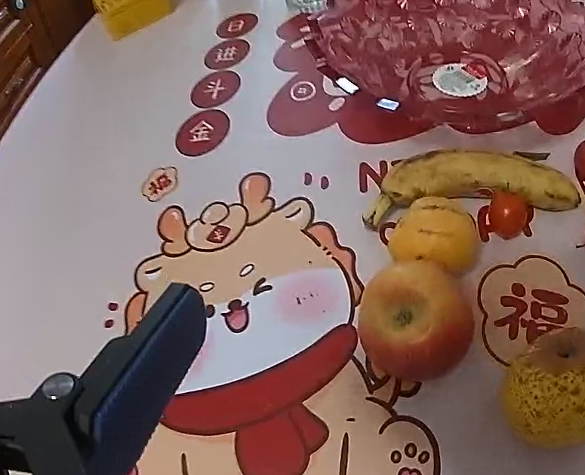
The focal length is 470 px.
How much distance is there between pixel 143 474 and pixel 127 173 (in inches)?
10.70

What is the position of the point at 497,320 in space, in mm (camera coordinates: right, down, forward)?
(128, 57, 274)

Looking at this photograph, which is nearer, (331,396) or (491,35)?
(331,396)

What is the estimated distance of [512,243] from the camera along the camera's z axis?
0.301m

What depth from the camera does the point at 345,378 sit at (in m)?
0.277

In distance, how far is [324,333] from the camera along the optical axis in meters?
0.297

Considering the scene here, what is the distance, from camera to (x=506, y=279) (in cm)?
28.8

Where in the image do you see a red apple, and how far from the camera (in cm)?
[417, 320], 23.5 cm

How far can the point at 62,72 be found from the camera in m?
0.586

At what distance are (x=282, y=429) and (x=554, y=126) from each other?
0.331m

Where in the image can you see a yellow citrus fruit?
(435, 236)

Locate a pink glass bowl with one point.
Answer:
(577,25)

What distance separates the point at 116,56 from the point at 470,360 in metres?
0.567

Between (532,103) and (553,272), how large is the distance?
0.533 feet

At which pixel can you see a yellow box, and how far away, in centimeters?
(130, 0), 57.4 centimeters

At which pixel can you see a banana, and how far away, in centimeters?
(483,176), 30.6 centimeters

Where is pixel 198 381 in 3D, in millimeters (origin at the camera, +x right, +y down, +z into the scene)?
(-65, 96, 295)

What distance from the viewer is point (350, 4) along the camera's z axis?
422 millimetres

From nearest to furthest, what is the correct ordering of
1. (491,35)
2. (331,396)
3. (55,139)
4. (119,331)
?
1. (331,396)
2. (119,331)
3. (491,35)
4. (55,139)

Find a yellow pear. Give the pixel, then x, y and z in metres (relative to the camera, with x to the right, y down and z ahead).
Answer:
[555,390], at (0.121, 0.080, 0.191)

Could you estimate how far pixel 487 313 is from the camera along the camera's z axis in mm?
279

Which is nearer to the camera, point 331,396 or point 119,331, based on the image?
point 331,396

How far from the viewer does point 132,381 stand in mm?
87
